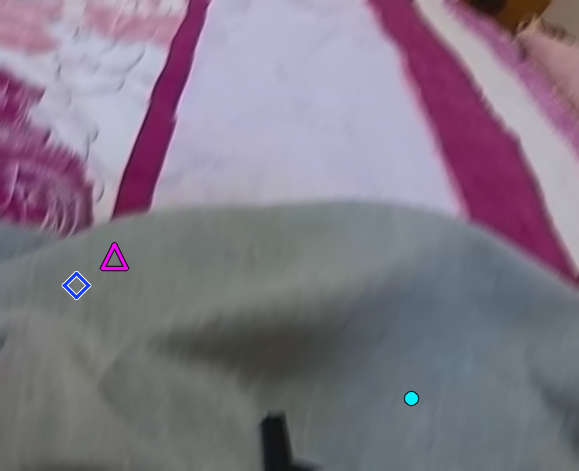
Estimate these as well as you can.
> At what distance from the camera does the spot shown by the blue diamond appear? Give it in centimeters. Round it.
The depth is 12 cm.
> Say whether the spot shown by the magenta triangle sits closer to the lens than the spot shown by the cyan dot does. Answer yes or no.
yes
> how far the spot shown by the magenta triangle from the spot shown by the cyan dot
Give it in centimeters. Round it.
My estimate is 13 cm.
